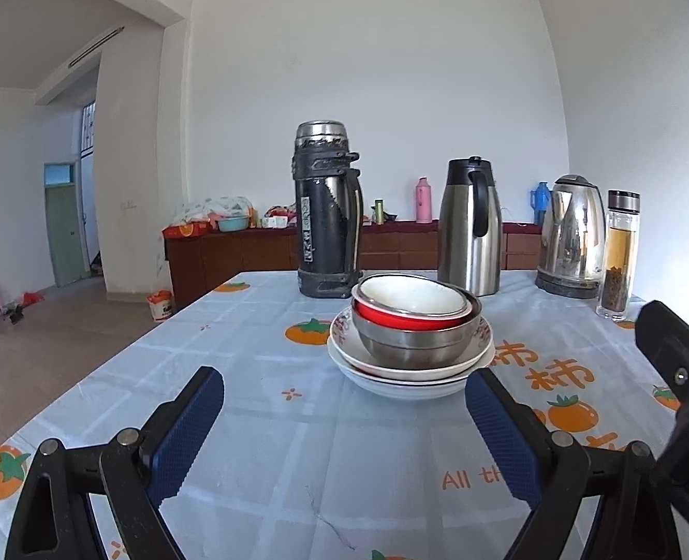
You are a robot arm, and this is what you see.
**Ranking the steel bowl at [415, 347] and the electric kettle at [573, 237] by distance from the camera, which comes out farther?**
Between the steel bowl at [415, 347] and the electric kettle at [573, 237], the one lying at greater depth is the electric kettle.

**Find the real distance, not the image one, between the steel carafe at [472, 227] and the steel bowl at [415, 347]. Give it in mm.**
Taking depth into account, the steel carafe at [472, 227] and the steel bowl at [415, 347] are 325 mm apart.

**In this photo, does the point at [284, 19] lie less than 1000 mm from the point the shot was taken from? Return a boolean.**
false

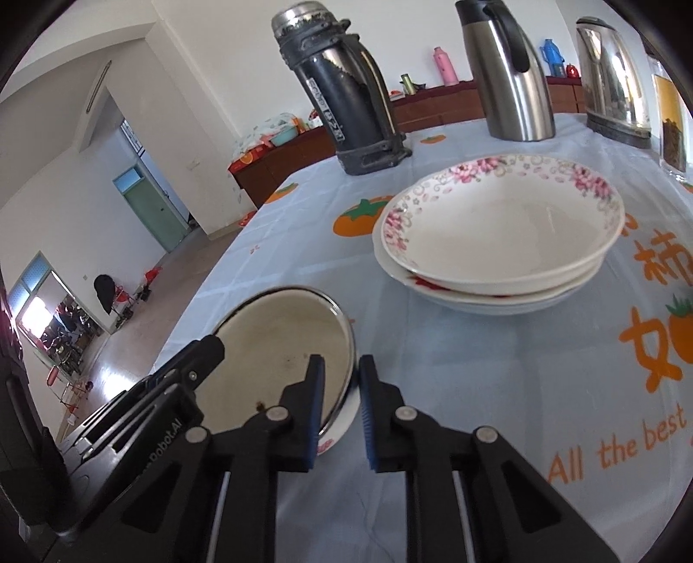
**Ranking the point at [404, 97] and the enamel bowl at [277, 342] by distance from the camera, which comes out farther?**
Between the point at [404, 97] and the enamel bowl at [277, 342], the one lying at greater depth is the point at [404, 97].

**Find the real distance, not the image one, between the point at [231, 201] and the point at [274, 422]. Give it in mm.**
Taking depth into account, the point at [231, 201] and the point at [274, 422] are 3538 mm apart.

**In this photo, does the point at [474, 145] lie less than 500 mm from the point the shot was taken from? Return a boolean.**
true

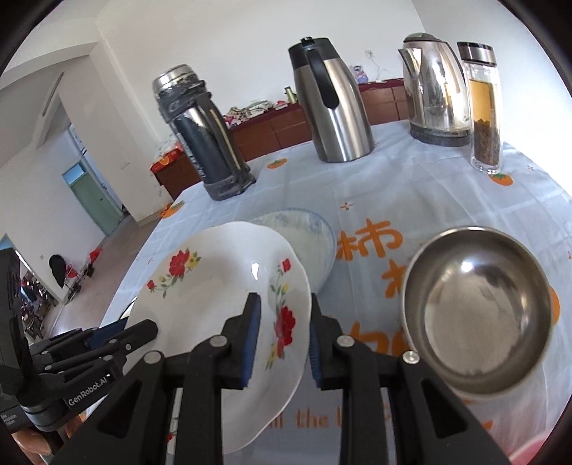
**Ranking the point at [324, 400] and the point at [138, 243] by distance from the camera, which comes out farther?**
Between the point at [324, 400] and the point at [138, 243], the one lying at greater depth is the point at [138, 243].

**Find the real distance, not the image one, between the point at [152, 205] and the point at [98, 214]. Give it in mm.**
Taking depth into account, the point at [152, 205] and the point at [98, 214] are 2802 mm apart.

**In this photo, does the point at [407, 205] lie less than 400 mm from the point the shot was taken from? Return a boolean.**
true

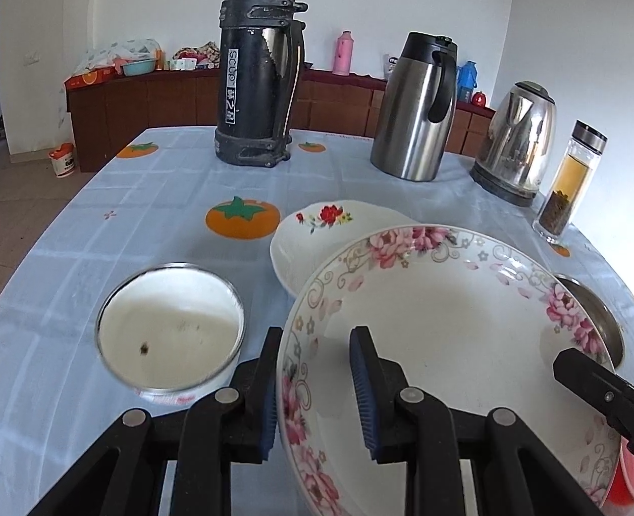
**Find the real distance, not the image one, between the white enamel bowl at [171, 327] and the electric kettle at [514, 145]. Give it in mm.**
Taking depth into account, the white enamel bowl at [171, 327] and the electric kettle at [514, 145] are 626 mm apart.

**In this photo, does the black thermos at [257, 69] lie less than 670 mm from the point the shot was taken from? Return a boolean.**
true

